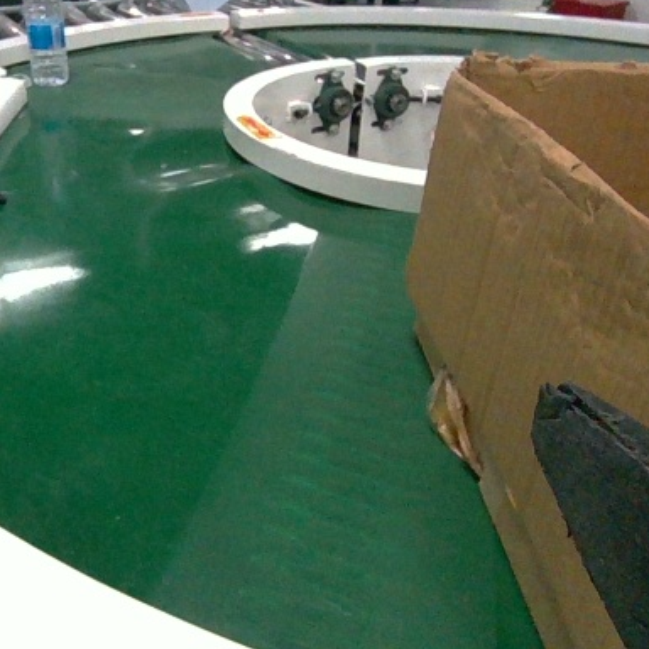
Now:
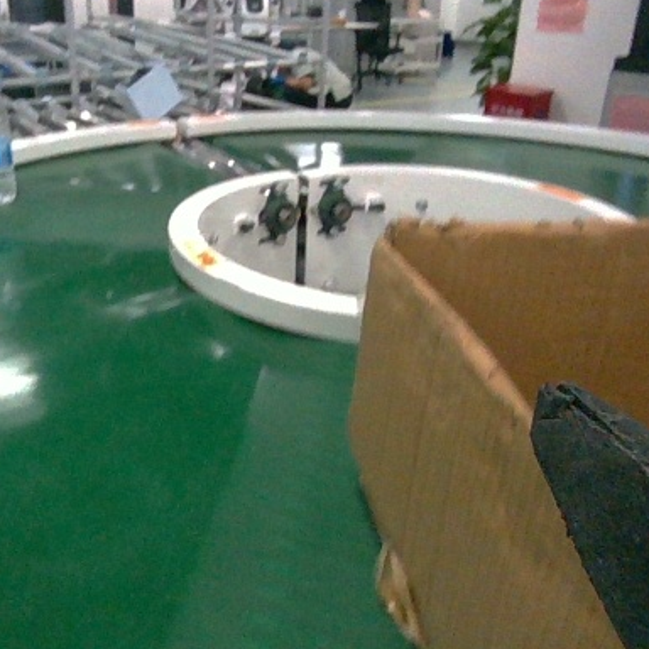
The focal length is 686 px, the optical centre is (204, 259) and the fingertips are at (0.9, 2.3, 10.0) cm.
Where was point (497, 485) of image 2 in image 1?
[572, 275]
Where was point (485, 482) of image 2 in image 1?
[559, 275]
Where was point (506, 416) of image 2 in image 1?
[588, 201]
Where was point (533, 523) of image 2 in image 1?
[611, 296]
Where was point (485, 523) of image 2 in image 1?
[555, 313]
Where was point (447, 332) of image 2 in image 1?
[525, 141]
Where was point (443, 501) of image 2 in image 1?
[508, 309]
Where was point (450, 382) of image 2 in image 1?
[525, 190]
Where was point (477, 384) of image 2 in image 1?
[557, 181]
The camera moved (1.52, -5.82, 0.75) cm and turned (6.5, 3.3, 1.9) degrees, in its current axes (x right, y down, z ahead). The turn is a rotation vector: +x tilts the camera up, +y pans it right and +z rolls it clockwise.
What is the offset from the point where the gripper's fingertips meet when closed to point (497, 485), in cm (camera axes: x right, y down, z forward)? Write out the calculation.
Same point in image 1: (572, 275)
Lens distortion: small
Corrected for the turn = (572, 275) rotated by (-6.5, -3.3, -1.9) degrees = (527, 340)
Disparity in y = 340 - 485 = -145 px
Pixels from centre = 340 - 259 = 81 px
Depth = (focal length * move down - pixels from centre * move ahead) / disparity = (686 * (-5.82) - 81 * 0.75) / (-145) = (-3992.52 - 60.75) / (-145) = -4053.27 / (-145) = 28.0 cm
Right of the camera = (x - centre x) * depth / focal length = (497 - 204) * 28.0 / 686 = 12.0 cm
Down from the camera = (y - centre y) * depth / focal length = (485 - 259) * 28.0 / 686 = 9.2 cm
Offset = (right, down, depth) - fingertips = (12.0, 9.2, 28.0) - (0.9, 2.3, 10.0) = (11.1, 6.9, 18.0) cm
Between the fingers? no
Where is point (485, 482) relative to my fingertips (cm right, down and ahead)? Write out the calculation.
Same point in image 1: (559, 275)
Lens distortion: small
Corrected for the turn = (559, 275) rotated by (-6.5, -3.3, -1.9) degrees = (514, 341)
Disparity in y = 341 - 482 = -141 px
Pixels from centre = 341 - 259 = 82 px
Depth = (focal length * move down - pixels from centre * move ahead) / disparity = (686 * (-5.82) - 82 * 0.75) / (-141) = (-3992.52 - 61.5) / (-141) = -4054.02 / (-141) = 28.8 cm
Right of the camera ~ 11.9 cm
Down from the camera ~ 9.4 cm
Offset = (right, down, depth) - fingertips = (11.9, 9.4, 28.8) - (0.9, 2.3, 10.0) = (11.0, 7.1, 18.8) cm
Between the fingers? no
